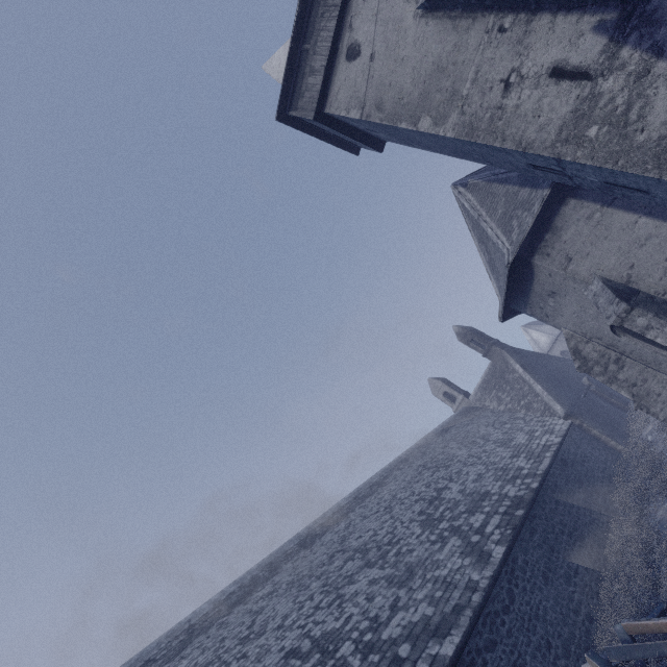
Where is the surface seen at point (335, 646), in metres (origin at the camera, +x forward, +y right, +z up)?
(8.54, 0.04, -8.02)

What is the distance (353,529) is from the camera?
1453cm

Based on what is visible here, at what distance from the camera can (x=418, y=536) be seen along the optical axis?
12.3 m

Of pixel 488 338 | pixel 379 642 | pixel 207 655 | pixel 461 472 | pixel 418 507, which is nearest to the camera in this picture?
pixel 379 642

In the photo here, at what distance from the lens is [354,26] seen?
374 inches

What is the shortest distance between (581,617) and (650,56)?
12903 millimetres

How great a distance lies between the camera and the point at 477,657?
7.55 m

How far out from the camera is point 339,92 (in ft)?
33.4

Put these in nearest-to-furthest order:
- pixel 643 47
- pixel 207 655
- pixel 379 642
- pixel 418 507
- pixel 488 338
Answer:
pixel 643 47 < pixel 379 642 < pixel 207 655 < pixel 418 507 < pixel 488 338

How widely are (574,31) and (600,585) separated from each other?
1429 centimetres

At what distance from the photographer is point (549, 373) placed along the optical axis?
24.2 m

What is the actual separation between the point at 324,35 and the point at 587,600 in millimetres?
18214

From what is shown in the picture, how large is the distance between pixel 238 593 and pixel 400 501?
7.63m

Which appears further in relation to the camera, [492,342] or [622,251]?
[492,342]

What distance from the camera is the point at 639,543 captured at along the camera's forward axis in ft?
31.3

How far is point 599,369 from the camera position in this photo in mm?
11547

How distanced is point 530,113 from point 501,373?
22.3 metres

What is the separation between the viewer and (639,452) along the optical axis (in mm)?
14562

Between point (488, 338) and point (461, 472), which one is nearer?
point (461, 472)

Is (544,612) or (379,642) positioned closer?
(379,642)

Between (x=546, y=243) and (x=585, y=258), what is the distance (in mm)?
1150

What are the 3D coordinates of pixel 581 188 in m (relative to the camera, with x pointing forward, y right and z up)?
(9.70, 7.20, 4.23)

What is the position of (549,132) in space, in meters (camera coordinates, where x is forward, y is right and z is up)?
(6.70, 4.35, 4.03)
